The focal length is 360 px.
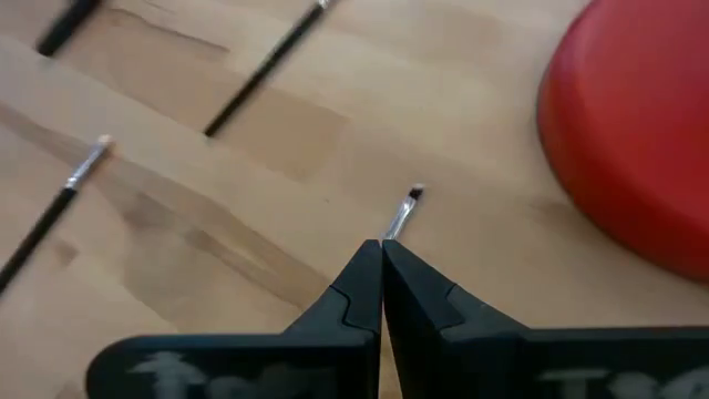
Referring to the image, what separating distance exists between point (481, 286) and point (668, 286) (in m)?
0.065

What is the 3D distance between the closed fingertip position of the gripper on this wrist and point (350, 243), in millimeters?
54

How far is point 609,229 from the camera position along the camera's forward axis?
0.139 m

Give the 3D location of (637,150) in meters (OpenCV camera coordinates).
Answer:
(0.102, -0.016, 0.127)

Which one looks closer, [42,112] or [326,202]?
[326,202]

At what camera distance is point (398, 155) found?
0.172m

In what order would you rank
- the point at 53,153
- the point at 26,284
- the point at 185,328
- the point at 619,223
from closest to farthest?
the point at 619,223, the point at 185,328, the point at 26,284, the point at 53,153

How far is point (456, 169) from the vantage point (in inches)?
6.45

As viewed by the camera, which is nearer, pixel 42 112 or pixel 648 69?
pixel 648 69

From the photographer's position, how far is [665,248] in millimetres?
126

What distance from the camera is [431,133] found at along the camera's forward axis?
0.567 feet

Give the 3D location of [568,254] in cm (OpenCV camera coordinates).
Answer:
(8.5, 2.3, 14.1)

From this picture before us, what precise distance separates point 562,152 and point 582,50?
0.140 feet

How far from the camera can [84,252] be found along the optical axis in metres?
0.190

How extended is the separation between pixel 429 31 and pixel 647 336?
0.191 metres

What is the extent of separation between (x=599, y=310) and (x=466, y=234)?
0.179 feet

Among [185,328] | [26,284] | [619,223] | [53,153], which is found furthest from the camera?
[53,153]

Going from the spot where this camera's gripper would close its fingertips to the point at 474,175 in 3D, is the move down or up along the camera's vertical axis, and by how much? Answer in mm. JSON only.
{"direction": "up", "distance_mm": 28}

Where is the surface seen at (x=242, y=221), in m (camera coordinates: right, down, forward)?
(-0.054, 0.012, 0.177)

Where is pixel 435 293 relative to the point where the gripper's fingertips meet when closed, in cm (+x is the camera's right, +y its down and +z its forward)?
(0.6, 0.1, -3.8)

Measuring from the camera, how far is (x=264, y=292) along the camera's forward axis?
0.531 ft

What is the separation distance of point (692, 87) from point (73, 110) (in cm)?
32.3

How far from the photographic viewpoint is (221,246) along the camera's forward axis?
17.5cm

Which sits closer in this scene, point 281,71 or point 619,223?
point 619,223

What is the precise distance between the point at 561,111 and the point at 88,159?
25.4 centimetres

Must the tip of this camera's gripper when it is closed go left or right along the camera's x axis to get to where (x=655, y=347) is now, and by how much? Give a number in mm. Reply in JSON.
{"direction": "right", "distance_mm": 19}

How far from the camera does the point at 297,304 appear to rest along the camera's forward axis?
157 millimetres
